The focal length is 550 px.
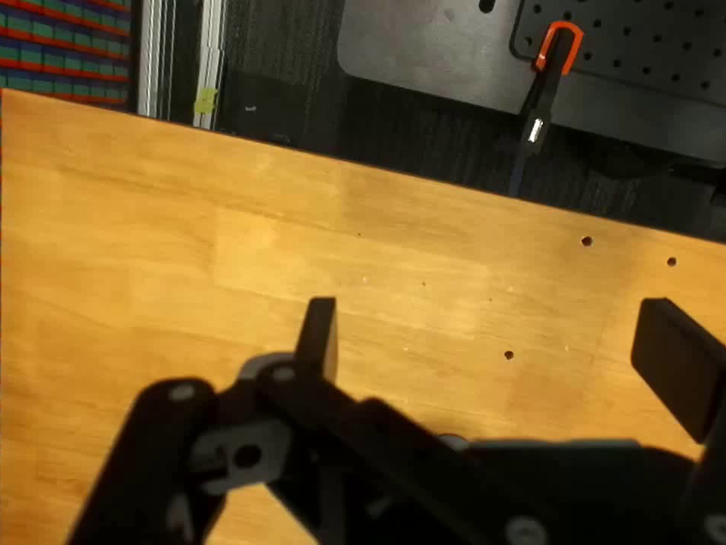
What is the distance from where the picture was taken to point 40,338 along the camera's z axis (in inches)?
24.41

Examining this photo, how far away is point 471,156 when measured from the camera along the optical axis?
1250 mm

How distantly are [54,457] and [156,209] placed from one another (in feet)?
1.059

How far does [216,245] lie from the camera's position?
0.568 meters

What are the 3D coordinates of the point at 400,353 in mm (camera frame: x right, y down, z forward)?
(39, 83, 568)

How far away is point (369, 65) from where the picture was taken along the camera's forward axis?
51.2 cm

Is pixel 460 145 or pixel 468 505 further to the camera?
pixel 460 145

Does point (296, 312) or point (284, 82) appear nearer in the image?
point (296, 312)

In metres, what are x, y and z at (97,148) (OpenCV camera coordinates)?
(-0.260, -0.122, 0.562)

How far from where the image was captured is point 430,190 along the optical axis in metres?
0.527

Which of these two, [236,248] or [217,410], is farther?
[236,248]

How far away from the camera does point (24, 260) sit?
0.600 meters

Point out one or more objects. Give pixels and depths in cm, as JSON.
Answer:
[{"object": "clamps", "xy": [546, 89], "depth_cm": 46.8}]

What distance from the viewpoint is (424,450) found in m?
0.085

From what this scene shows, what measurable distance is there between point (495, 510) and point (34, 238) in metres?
0.635

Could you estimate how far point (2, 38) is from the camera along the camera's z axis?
676 mm

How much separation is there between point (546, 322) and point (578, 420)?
0.362ft

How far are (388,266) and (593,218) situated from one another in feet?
0.661
